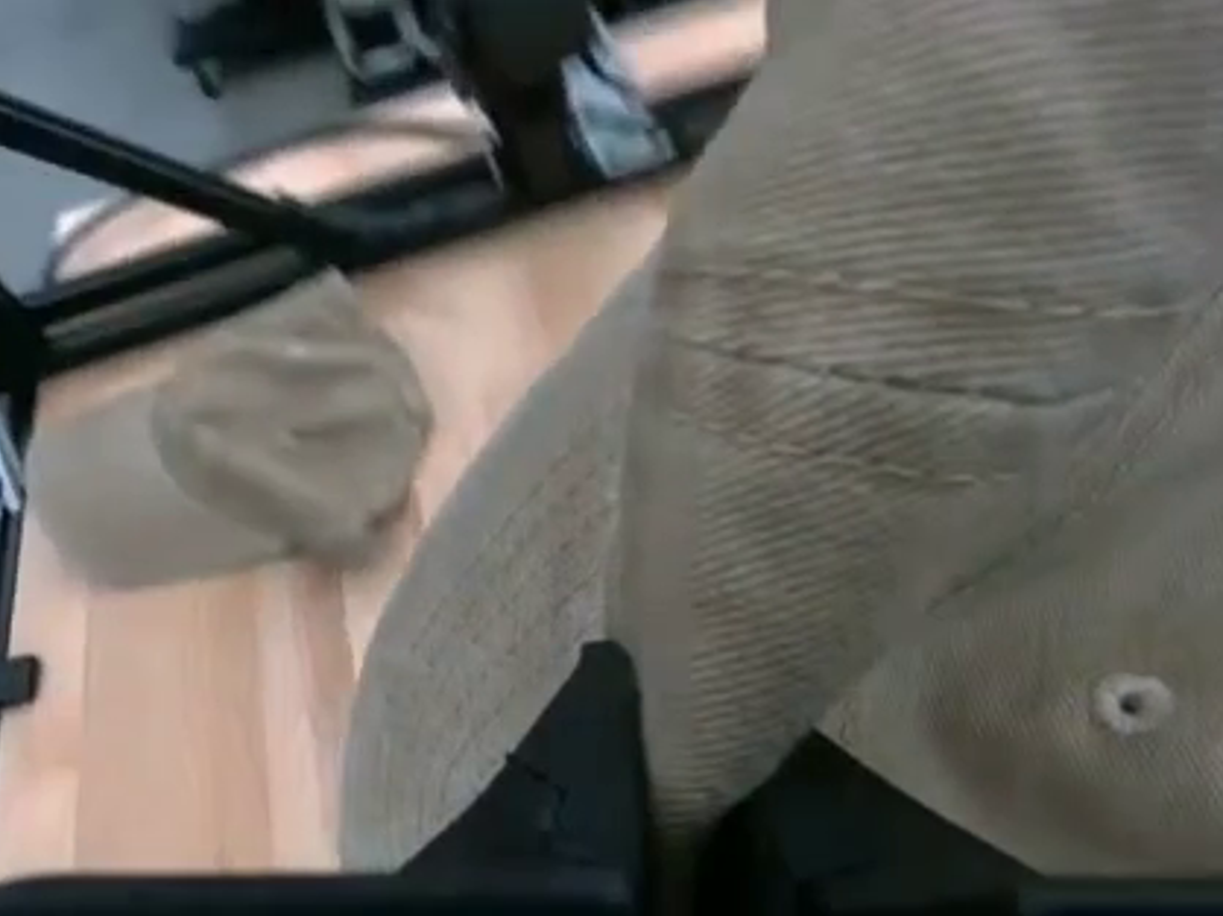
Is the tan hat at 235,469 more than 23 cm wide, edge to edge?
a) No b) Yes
a) No
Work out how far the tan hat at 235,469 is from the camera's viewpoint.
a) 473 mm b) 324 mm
a) 473 mm
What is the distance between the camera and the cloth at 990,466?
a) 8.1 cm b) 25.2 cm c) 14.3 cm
a) 8.1 cm
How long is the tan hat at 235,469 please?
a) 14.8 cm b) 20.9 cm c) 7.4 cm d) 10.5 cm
b) 20.9 cm
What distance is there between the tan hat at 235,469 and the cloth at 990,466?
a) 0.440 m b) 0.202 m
a) 0.440 m
